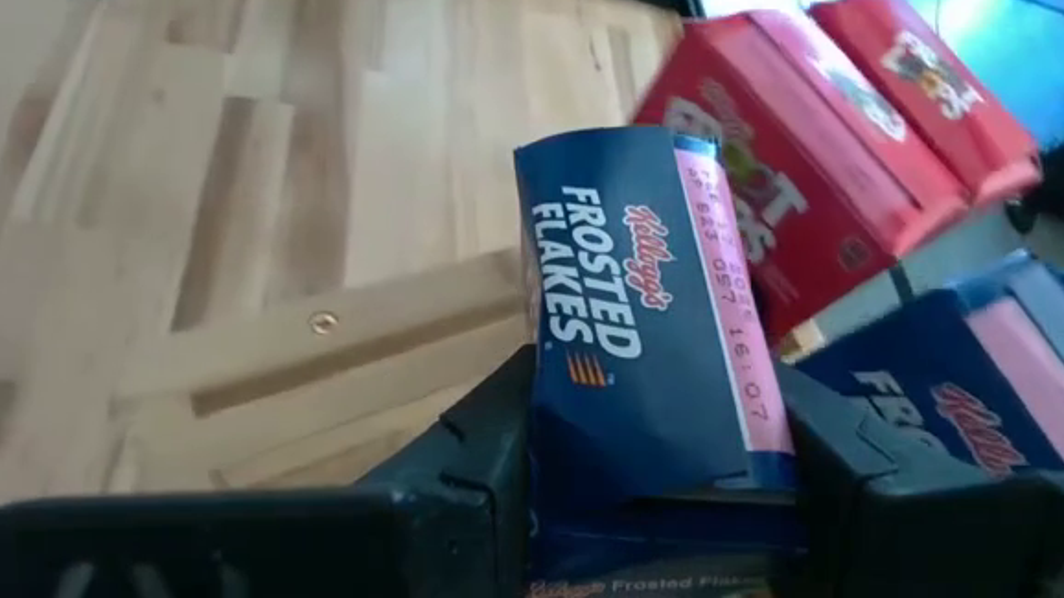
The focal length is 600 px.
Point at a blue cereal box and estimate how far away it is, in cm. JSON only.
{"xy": [661, 459], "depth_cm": 7.6}
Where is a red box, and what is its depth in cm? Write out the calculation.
Location: (845, 192)
Edges: (709, 22), (873, 273)
Apparent size = sqrt((873 - 709)**2 + (273 - 22)**2) = 300 px
True size ~ 6.9 cm
Depth = focal length * true size / apparent size = 600 * 6.9 / 300 = 13.8 cm
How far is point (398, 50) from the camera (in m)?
0.490
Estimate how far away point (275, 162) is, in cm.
40.2
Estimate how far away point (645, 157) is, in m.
0.106
